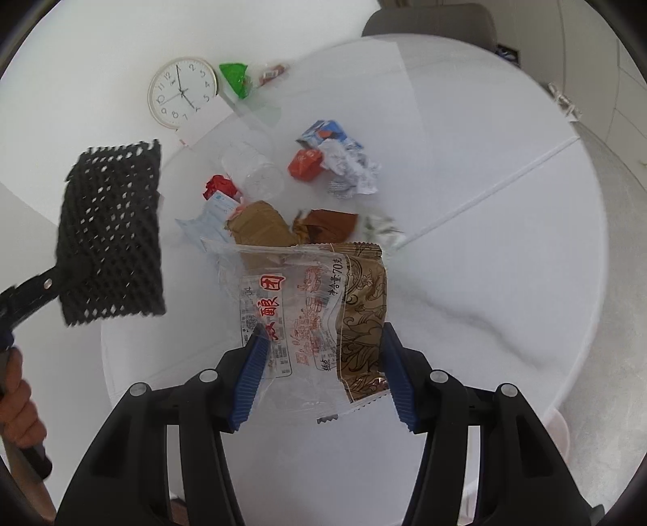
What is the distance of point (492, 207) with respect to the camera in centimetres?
19.3

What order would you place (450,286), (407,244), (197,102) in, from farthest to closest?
(197,102) > (407,244) > (450,286)

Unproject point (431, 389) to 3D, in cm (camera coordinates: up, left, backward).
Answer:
(-4.1, -3.6, -7.1)

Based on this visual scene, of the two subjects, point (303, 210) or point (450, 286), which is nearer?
point (450, 286)

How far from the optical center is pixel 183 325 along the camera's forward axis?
12.60 inches

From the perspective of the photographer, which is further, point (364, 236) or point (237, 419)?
point (364, 236)

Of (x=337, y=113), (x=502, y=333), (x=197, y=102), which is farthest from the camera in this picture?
(x=197, y=102)

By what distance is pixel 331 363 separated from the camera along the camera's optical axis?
0.119 metres

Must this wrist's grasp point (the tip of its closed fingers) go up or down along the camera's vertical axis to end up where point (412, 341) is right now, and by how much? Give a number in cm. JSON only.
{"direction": "down", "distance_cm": 2.3}

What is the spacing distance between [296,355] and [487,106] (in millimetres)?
382

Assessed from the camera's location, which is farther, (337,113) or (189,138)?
(189,138)

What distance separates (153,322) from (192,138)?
24.07 inches

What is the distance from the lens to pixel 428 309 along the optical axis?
189 mm

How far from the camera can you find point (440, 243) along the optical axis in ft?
0.677

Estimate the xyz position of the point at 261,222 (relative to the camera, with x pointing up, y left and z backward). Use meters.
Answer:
(0.044, 0.061, -0.238)

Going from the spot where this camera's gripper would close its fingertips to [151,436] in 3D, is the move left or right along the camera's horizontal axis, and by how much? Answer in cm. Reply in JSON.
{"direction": "left", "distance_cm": 5.3}

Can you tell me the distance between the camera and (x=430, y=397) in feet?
0.227

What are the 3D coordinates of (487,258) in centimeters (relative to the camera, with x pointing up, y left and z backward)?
(0.8, -14.1, -18.0)

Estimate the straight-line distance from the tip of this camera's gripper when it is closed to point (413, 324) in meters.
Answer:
0.095

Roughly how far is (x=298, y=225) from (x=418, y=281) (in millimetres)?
134

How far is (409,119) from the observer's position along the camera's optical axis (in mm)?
287

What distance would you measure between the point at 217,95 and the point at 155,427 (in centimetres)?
81.7

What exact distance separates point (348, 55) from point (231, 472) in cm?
88.2

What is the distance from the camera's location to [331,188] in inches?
10.49

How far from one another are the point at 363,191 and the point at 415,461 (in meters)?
0.251

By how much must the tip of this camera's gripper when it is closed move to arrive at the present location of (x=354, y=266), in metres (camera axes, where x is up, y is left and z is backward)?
(0.037, -0.016, -0.002)

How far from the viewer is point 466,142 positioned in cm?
23.3
